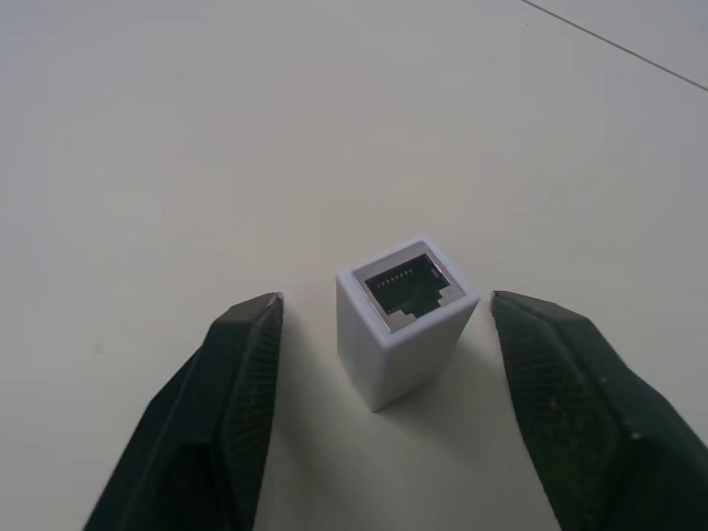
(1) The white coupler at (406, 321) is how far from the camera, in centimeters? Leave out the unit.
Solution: 8.0
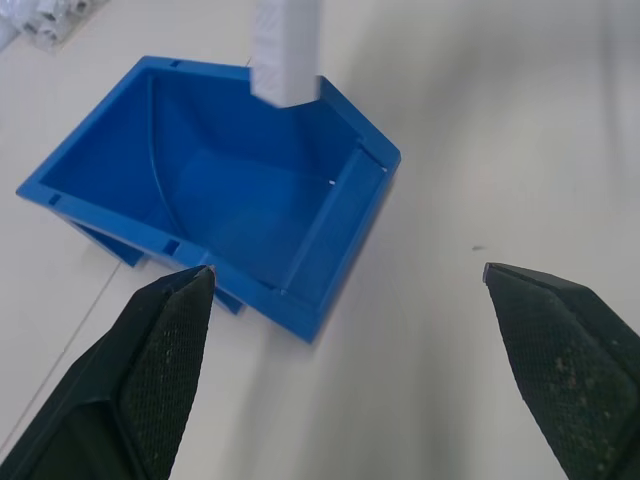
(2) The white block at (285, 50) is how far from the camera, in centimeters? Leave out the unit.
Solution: 15.5
